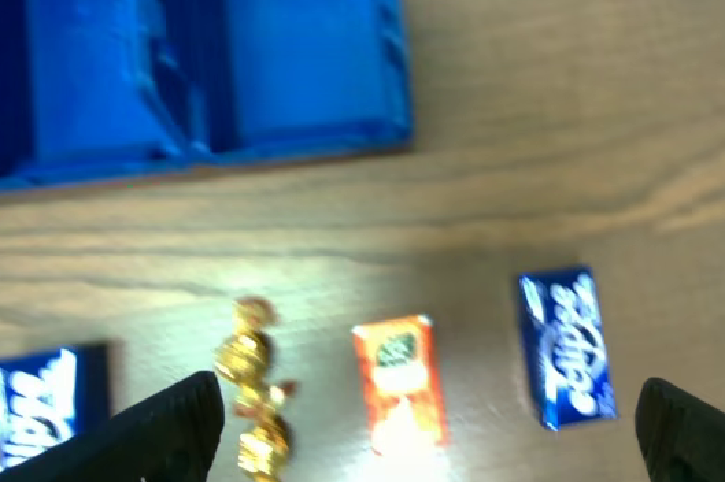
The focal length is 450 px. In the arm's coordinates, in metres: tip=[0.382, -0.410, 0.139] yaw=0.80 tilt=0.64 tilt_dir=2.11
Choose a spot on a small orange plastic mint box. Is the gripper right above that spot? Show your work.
Small orange plastic mint box: at (394, 341)
Going straight down, the gripper lands at: (387, 349)
Gap right in the picture ≈ 0.003 m
Gap up in the picture ≈ 0.004 m
Picture right, in the arm's axes = (cos(yaw), sin(yaw)) = (cos(0.80), sin(0.80)) = (0.697, 0.717)
Picture up, in the arm's axes = (-sin(yaw), cos(yaw)) = (-0.717, 0.697)
Move = gap right × picture right + gap up × picture up = 0.003 × (0.697, 0.717) + 0.004 × (-0.717, 0.697) = (-0.001, 0.005) m
Target = tip + move = (0.382, -0.410) + (-0.001, 0.005) = (0.381, -0.405) m
Distance to move = √((-0.001)² + 0.005²) = 0.005 m
Lined up (within 0.02 m)? 0.005 < 0.02, so yes
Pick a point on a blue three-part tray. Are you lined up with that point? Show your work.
Blue three-part tray: at (152, 82)
Going straight down, the gripper lands at: (387, 349)
Gap right in the picture ≈ -0.096 m
Gap up in the picture ≈ 0.103 m
Picture right, in the arm's axes = (cos(yaw), sin(yaw)) = (cos(0.80), sin(0.80)) = (0.697, 0.717)
Picture up, in the arm's axes = (-sin(yaw), cos(yaw)) = (-0.717, 0.697)
Move = gap right × picture right + gap up × picture up = -0.096 × (0.697, 0.717) + 0.103 × (-0.717, 0.697) = (-0.141, 0.003) m
Target = tip + move = (0.382, -0.410) + (-0.141, 0.003) = (0.241, -0.407) m
Distance to move = √((-0.141)² + 0.003²) = 0.141 m
Lined up (within 0.02 m)? 0.141 ≥ 0.02, so no
